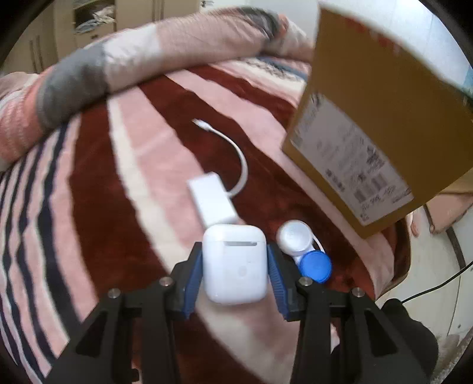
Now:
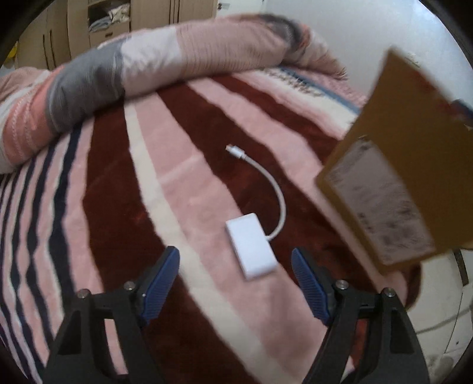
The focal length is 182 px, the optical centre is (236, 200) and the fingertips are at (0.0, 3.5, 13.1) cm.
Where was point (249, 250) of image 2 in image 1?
[210, 205]
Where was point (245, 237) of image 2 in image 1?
[206, 194]
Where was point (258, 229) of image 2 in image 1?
[218, 186]
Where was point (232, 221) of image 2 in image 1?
[193, 180]
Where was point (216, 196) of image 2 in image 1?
[183, 162]
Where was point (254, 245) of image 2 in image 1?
[215, 201]
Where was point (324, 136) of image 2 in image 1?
[292, 110]
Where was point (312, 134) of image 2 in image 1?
[280, 109]
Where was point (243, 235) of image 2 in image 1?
[204, 192]
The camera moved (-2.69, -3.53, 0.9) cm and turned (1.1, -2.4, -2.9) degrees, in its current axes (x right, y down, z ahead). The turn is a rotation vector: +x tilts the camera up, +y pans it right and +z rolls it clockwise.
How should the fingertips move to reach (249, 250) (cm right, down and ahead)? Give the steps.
Match in image 1: (210, 205)
Lens distortion: small
Corrected for the turn = (210, 205) rotated by (-1.1, 2.4, 2.9) degrees = (217, 207)
Parallax in y = 207 - 250 = -43 px
Pixels from centre = 207 - 200 = 7 px
Depth = (focal length * move down - pixels from centre * move ahead) / parallax = (182 * (-3.53) - 7 * 0.9) / (-43) = (-642.46 - 6.3) / (-43) = -648.76 / (-43) = 15.1 cm
Right of the camera: about 1.2 cm
Down from the camera: about 4.3 cm
From the fingertips = (right, down, depth) - fingertips = (1.2, 4.3, 15.1) - (0.0, 3.5, 13.1) = (1.2, 0.8, 2.0) cm
Would the fingertips close on that exact spot? no
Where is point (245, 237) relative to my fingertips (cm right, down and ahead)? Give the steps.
Match in image 1: (206, 194)
Lens distortion: small
Corrected for the turn = (206, 194) rotated by (-1.1, 2.4, 2.9) degrees = (214, 196)
Parallax in y = 196 - 237 = -41 px
Pixels from centre = 196 - 200 = -4 px
Depth = (focal length * move down - pixels from centre * move ahead) / parallax = (182 * (-3.53) - (-4) * 0.9) / (-41) = (-642.46 - (-3.6)) / (-41) = -638.86 / (-41) = 15.6 cm
Right of the camera = (x - centre x) * depth / focal length = (245 - 236) * 15.6 / 182 = 0.8 cm
Down from the camera = (y - centre y) * depth / focal length = (237 - 200) * 15.6 / 182 = 3.2 cm
From the fingertips = (right, down, depth) - fingertips = (0.8, 3.2, 15.6) - (0.0, 3.5, 13.1) = (0.8, -0.3, 2.5) cm
Would the fingertips close on that exact spot? no
